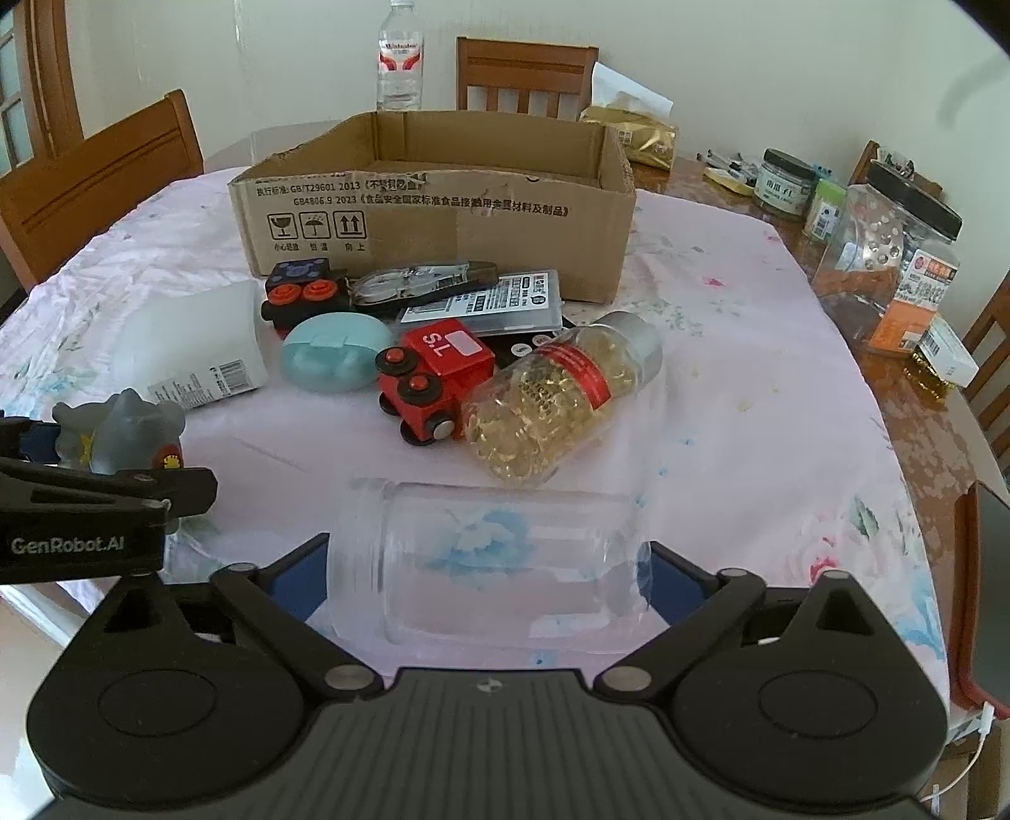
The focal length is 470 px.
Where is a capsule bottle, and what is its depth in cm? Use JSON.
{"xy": [556, 397], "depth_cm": 17.4}
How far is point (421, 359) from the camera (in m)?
0.20
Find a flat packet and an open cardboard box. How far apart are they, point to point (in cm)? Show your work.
Flat packet: pixel (498, 303), depth ≈ 23.6 cm
Open cardboard box: pixel (436, 202), depth ≈ 23.9 cm
Gap across the image ≈ 7.1 cm
Depth gap = 23.9 - 23.6 = 0.3 cm
Total distance = √(gap across the image² + depth gap²) = √(7.1² + 0.3²) = 7.1 cm
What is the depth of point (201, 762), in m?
0.03
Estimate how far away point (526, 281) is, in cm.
25.2
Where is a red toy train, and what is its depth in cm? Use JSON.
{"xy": [429, 385], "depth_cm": 19.1}
